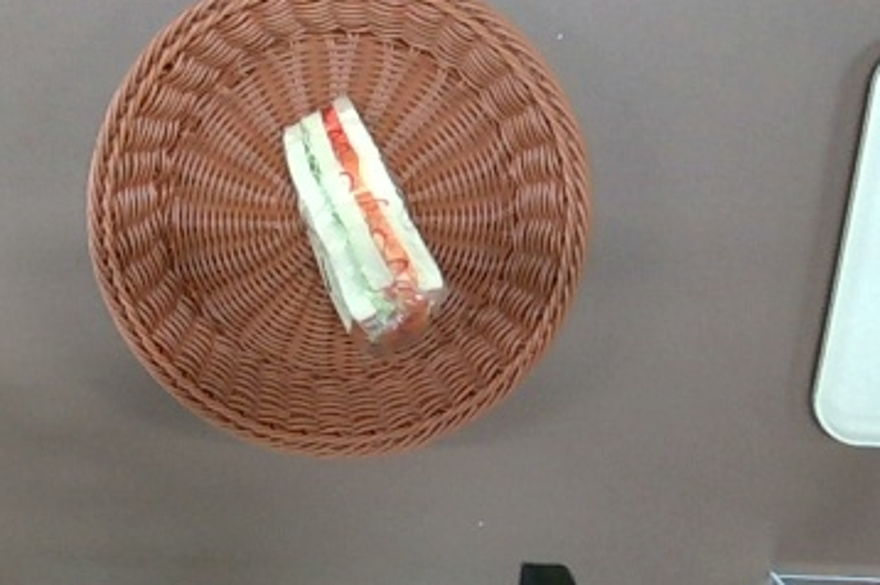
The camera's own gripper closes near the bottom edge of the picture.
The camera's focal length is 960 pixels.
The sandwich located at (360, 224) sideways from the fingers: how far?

Right: 38mm.

